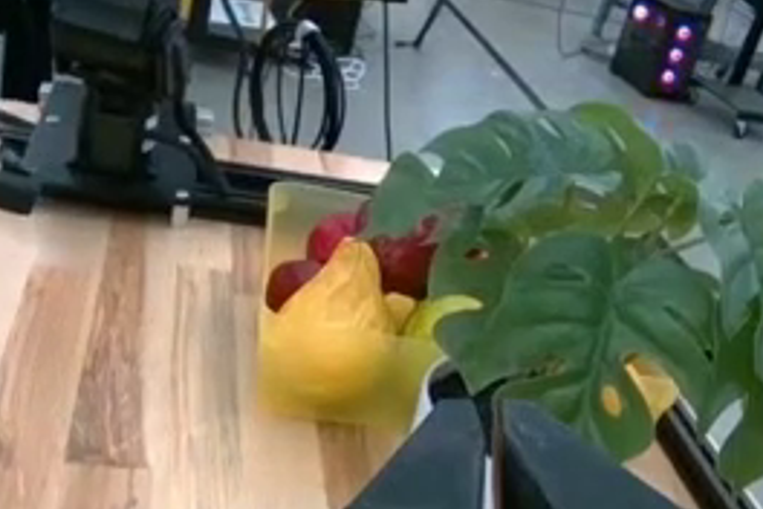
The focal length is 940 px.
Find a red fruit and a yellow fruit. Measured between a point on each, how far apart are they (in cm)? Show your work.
Red fruit: at (290, 276), depth: about 57.3 cm
Yellow fruit: at (328, 342), depth: about 52.0 cm
Gap in the image plane: about 4.5 cm
Depth gap = 57.3 - 52.0 = 5.3 cm
Straight-line distance = sqrt(gap in the image plane^2 + depth gap^2) = sqrt(4.5^2 + 5.3^2) = 7.0 cm
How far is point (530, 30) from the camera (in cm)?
549.3
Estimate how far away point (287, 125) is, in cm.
164.6
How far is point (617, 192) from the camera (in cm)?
36.2
